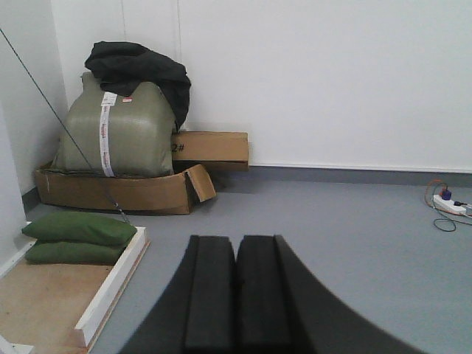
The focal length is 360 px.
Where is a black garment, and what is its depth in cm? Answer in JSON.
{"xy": [123, 64], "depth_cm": 202.0}
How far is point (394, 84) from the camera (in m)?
2.23
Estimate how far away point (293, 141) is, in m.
2.41
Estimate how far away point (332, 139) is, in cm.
238.0
